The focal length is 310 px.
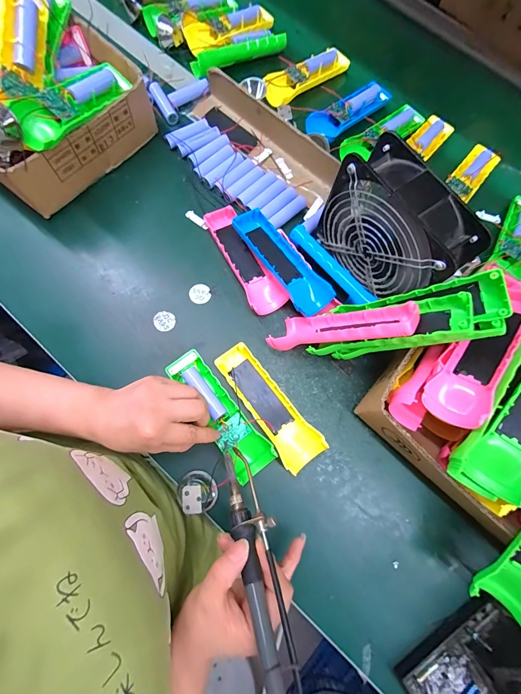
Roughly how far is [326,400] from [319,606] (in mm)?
212

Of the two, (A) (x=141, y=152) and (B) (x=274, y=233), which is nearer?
(B) (x=274, y=233)

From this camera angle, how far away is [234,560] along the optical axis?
0.241 m

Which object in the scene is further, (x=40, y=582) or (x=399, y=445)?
(x=399, y=445)

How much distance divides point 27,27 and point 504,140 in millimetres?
803

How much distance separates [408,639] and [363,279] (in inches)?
15.23

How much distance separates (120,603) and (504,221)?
0.610m

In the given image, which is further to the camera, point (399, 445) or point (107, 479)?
point (399, 445)

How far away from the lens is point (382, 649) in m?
0.315

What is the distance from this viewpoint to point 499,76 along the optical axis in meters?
0.585

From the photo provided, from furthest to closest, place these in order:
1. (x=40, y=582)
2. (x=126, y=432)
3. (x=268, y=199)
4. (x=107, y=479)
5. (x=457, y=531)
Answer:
1. (x=268, y=199)
2. (x=457, y=531)
3. (x=126, y=432)
4. (x=107, y=479)
5. (x=40, y=582)

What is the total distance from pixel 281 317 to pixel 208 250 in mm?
134

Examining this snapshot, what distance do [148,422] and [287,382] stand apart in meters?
0.174

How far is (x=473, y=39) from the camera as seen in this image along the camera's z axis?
1.843ft

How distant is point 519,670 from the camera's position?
0.264 m

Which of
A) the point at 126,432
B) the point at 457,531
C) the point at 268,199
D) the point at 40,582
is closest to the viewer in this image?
the point at 40,582

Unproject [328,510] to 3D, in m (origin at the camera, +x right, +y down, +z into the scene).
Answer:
(0.077, 0.184, 0.348)

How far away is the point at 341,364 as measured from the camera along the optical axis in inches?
15.27

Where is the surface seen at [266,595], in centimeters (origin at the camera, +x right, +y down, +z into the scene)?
(0.5, 19.2, 23.9)

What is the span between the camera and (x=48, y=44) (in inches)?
13.78

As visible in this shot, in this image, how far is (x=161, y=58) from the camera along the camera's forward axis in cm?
49.9

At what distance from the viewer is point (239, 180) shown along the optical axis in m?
0.434

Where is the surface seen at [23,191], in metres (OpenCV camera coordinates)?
(-0.279, -0.183, 0.365)
